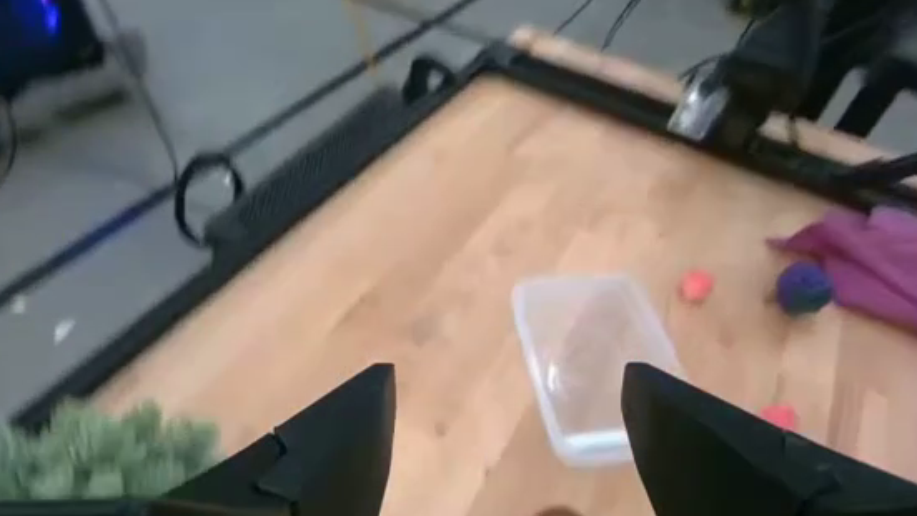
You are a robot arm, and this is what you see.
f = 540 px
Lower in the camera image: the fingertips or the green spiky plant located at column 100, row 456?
The green spiky plant located at column 100, row 456 is lower in the camera image.
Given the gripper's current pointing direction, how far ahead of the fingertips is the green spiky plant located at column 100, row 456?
5 in.
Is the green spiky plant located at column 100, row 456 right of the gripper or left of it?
My answer: left.
